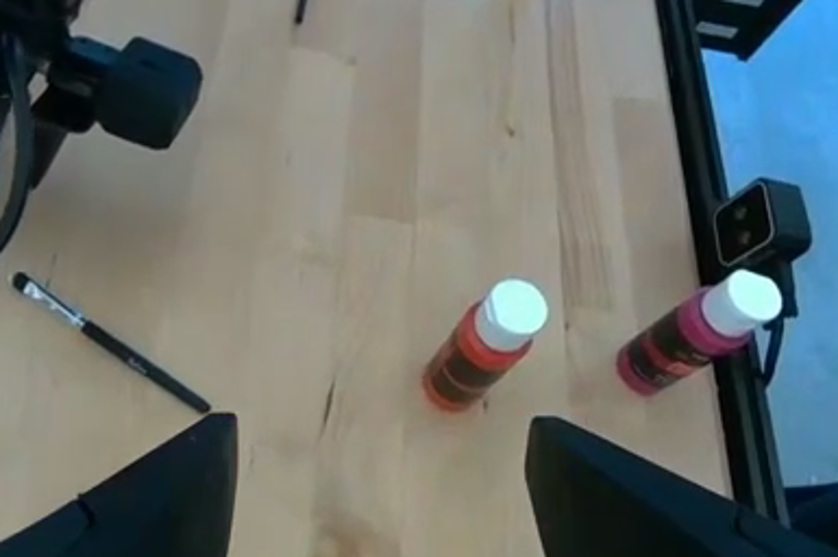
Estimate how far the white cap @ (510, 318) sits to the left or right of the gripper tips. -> It comes to 7.4 centimeters right.
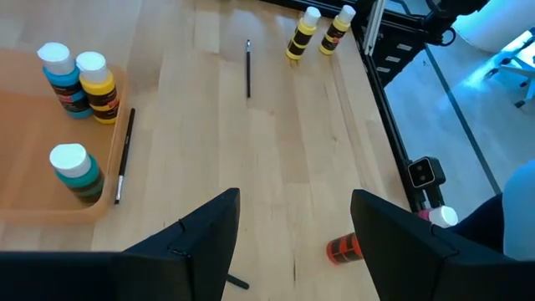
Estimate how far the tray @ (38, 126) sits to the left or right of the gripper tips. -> It comes to 30.1 centimeters left.
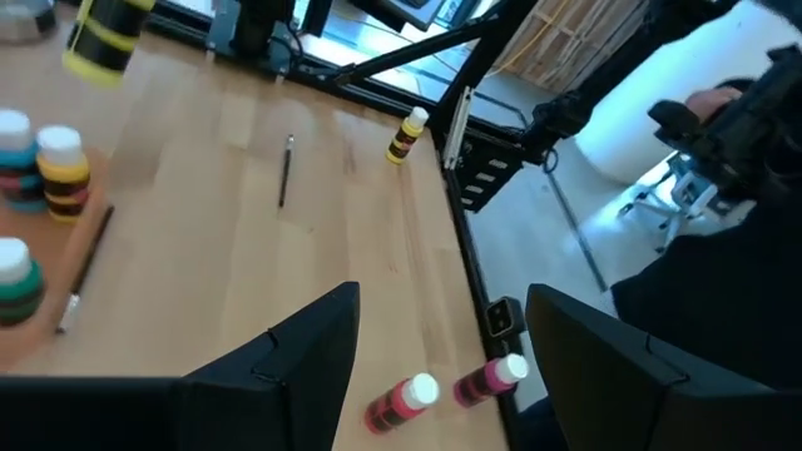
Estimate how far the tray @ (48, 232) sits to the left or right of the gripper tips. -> It comes to 34.6 centimeters left.
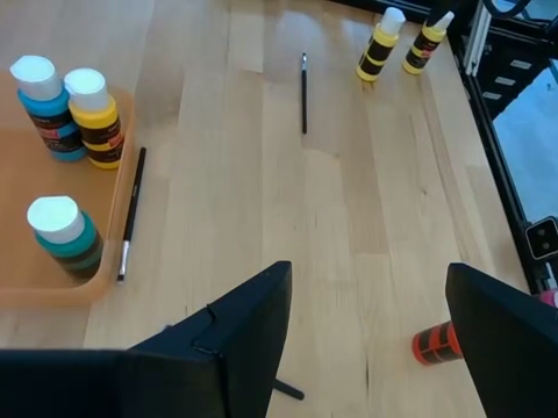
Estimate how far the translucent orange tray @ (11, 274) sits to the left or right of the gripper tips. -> It comes to 27.0 centimeters left.
